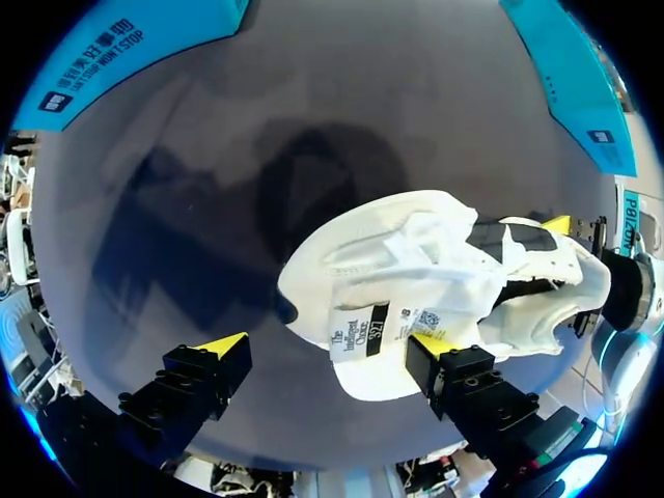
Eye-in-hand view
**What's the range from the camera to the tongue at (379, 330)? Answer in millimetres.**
104

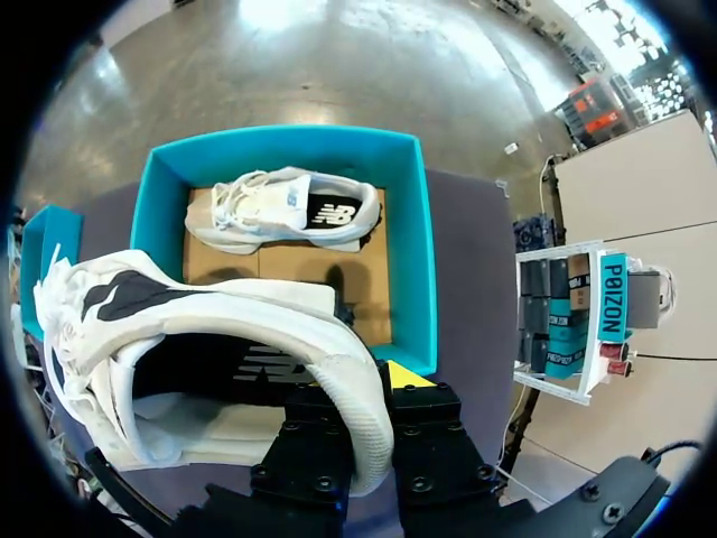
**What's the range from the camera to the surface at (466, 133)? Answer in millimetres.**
1474

